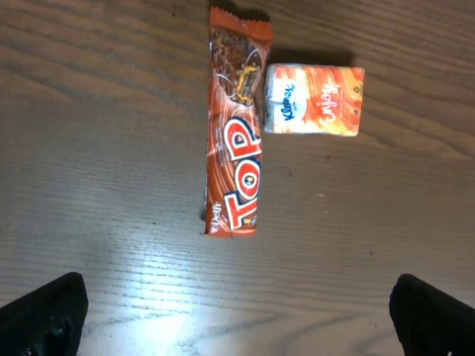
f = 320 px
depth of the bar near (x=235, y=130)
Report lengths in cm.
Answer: ~24.4 cm
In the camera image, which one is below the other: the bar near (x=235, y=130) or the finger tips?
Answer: the finger tips
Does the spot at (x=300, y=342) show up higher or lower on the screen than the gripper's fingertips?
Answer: lower
